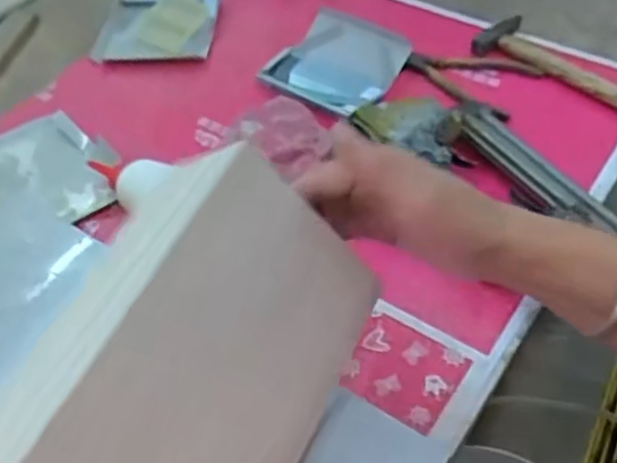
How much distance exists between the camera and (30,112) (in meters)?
0.735

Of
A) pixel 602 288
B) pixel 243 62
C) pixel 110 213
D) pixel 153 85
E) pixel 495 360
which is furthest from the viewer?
pixel 243 62

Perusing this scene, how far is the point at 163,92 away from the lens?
72.3 cm

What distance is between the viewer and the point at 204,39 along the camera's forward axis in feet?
2.702

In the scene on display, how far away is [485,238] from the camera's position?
377 millimetres

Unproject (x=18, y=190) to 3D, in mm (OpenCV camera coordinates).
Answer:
(-276, -39, 654)

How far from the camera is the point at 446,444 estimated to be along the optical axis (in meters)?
0.472

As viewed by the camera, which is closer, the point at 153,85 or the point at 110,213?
the point at 110,213

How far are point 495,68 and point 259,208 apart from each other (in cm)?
49.6

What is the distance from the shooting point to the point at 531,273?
39.0 cm

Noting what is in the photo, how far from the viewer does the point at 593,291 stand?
387 mm

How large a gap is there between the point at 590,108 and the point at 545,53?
8.7 centimetres

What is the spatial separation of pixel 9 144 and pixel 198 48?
25.1cm

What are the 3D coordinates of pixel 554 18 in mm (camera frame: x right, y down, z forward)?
(285, -248, 815)

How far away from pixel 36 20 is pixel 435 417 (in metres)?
0.695

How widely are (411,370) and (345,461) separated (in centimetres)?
9.0

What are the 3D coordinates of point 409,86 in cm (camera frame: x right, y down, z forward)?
(11.0, -15.9, 76.4)

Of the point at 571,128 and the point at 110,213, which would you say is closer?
the point at 110,213

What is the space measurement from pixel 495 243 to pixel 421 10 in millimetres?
559

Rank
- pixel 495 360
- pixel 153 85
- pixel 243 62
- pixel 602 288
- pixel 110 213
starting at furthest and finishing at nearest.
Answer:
pixel 243 62 → pixel 153 85 → pixel 110 213 → pixel 495 360 → pixel 602 288

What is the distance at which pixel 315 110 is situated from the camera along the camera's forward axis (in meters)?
0.708

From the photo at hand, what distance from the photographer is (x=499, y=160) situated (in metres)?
0.632
